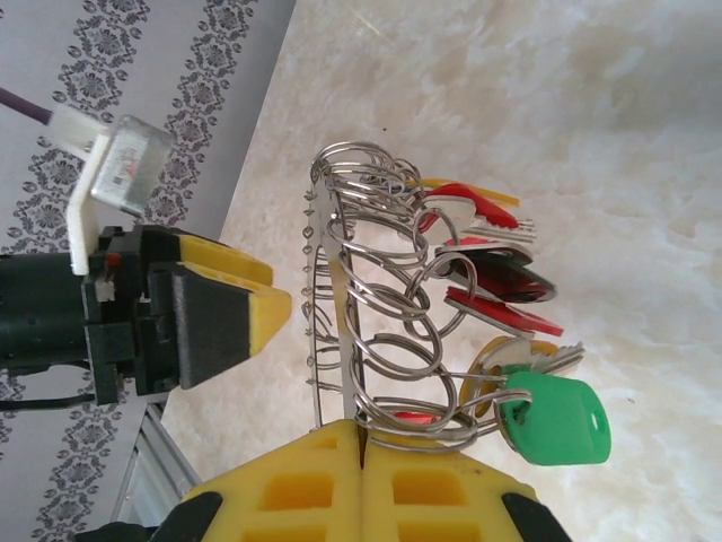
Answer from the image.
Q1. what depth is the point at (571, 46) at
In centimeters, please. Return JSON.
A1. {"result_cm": 32.0}

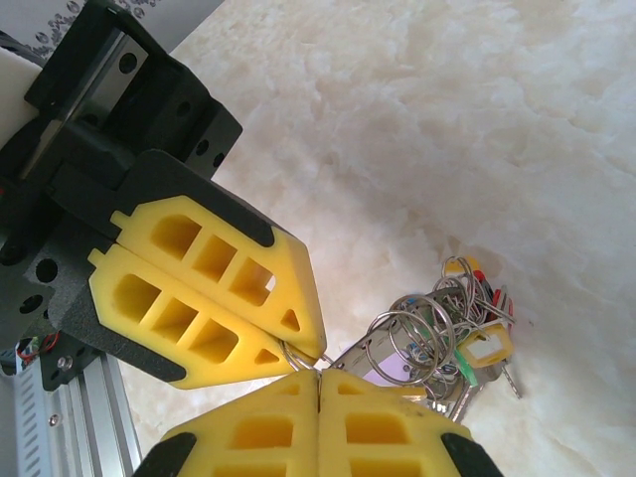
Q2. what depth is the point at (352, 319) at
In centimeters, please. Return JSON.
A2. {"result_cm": 26.8}

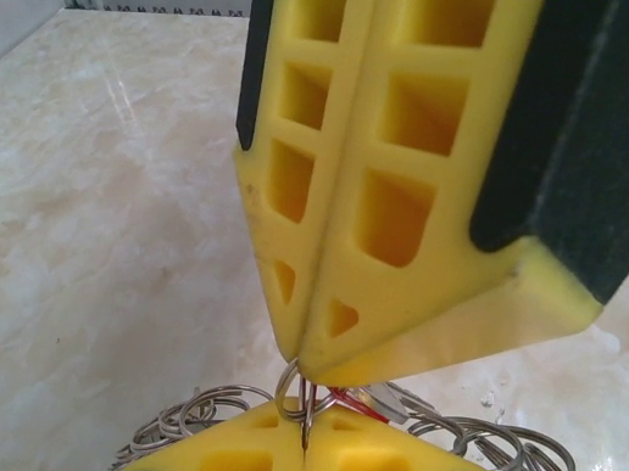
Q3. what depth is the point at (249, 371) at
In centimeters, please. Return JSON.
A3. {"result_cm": 27.5}

